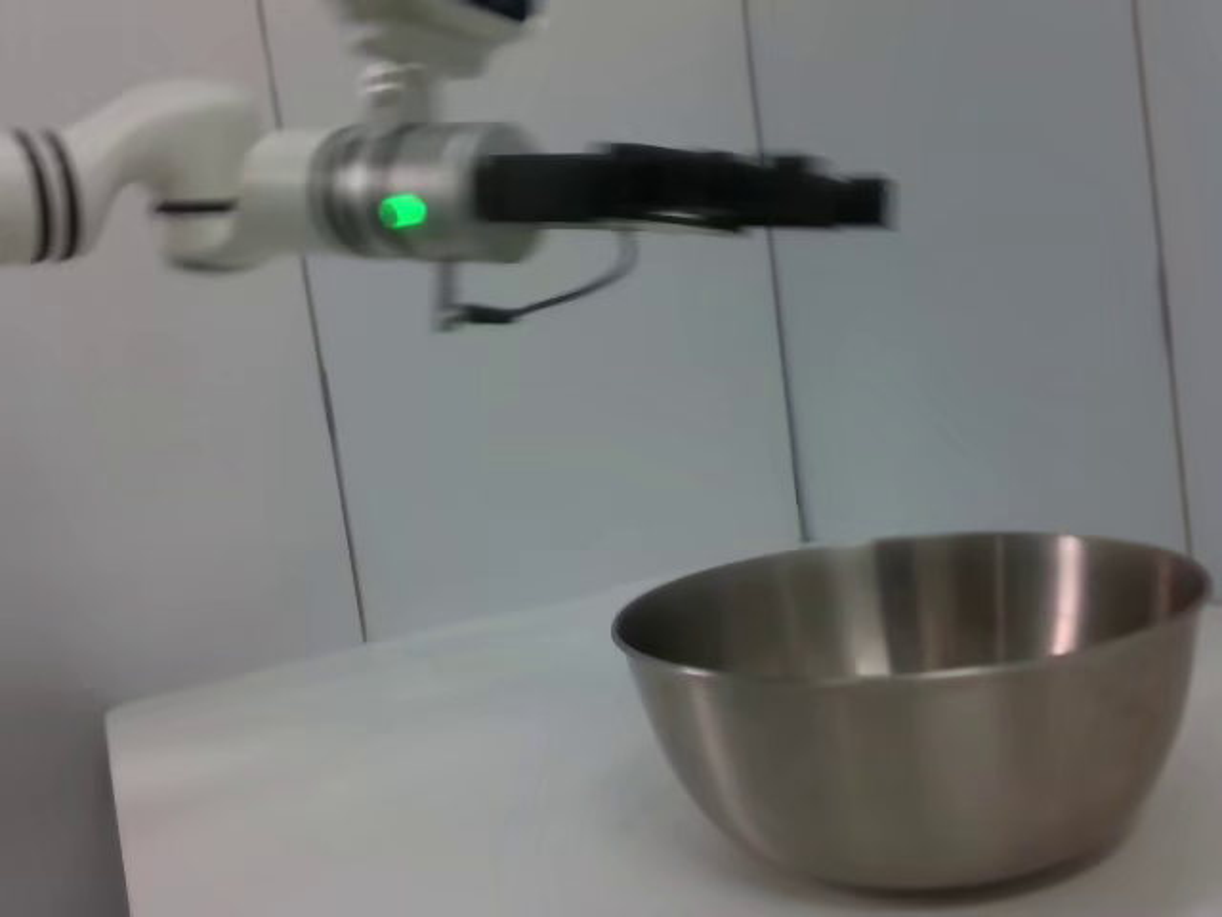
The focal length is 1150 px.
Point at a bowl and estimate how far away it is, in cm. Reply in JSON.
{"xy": [917, 709], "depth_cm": 35.2}
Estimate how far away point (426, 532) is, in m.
0.874
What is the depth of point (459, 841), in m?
0.487
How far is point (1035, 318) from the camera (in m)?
0.754
